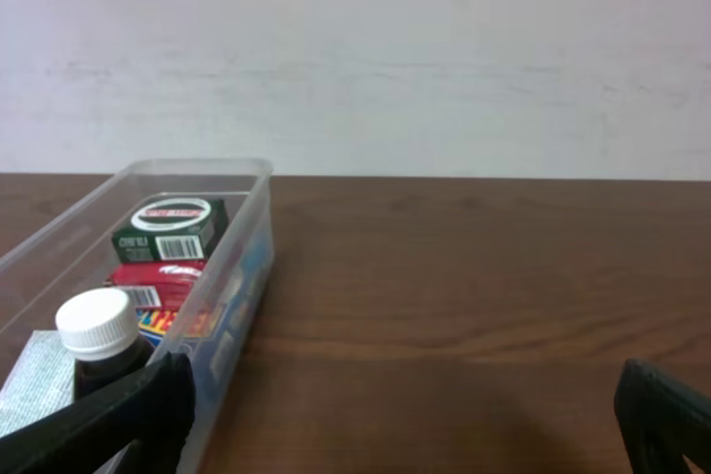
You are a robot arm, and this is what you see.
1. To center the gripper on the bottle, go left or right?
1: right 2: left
2
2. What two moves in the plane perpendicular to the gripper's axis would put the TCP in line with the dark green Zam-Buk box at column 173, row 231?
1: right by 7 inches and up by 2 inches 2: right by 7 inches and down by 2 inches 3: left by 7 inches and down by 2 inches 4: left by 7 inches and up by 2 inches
3
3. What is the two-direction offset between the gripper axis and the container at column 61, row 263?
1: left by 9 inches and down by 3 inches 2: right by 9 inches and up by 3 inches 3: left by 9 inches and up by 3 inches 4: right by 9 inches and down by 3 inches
1
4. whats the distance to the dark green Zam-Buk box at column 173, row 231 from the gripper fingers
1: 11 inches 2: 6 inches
1
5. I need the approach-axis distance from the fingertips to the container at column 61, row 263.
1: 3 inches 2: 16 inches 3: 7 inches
3
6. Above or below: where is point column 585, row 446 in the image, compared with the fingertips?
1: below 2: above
1
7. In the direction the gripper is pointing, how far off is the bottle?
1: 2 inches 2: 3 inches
2
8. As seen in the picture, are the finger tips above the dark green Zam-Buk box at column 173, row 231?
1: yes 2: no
2
